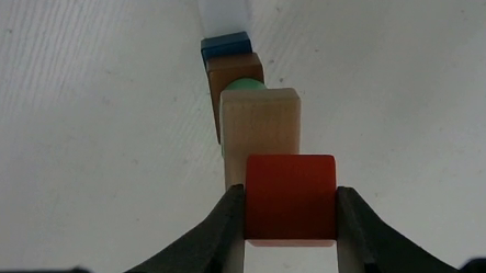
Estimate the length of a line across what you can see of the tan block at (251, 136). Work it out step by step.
Physical size ≈ 3.1 cm
Opposite edges: (220, 138), (299, 135)
Apparent size = √((299 − 220)² + (138 − 135)²) = 79 px
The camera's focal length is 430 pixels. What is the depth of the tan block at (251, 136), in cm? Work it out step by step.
Depth = focal length × physical size ÷ apparent size = 430 × 3.1 ÷ 79 = 16.9 cm
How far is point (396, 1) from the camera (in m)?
0.31
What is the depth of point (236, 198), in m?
0.13
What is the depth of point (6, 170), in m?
0.30
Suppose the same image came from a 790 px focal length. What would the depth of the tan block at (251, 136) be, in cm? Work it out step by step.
Depth = focal length × physical size ÷ apparent size = 790 × 3.1 ÷ 79 = 31.0 cm
